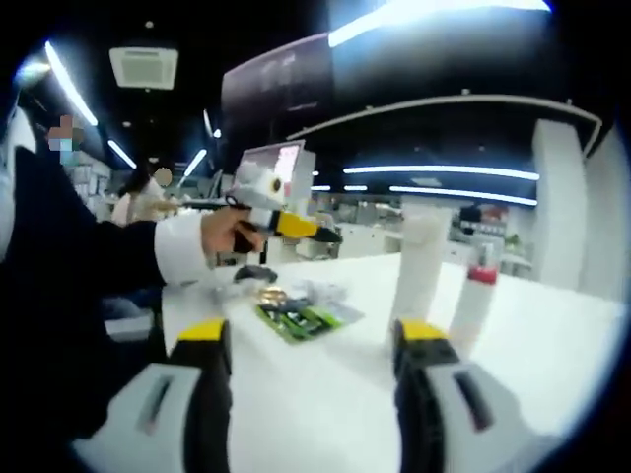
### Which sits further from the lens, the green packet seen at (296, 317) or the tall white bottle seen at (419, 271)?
the green packet

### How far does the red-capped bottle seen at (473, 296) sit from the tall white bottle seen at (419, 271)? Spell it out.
seventy millimetres

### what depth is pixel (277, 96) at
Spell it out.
six hundred sixty-one millimetres

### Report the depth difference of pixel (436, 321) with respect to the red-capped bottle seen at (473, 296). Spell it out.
one hundred fifty-eight millimetres

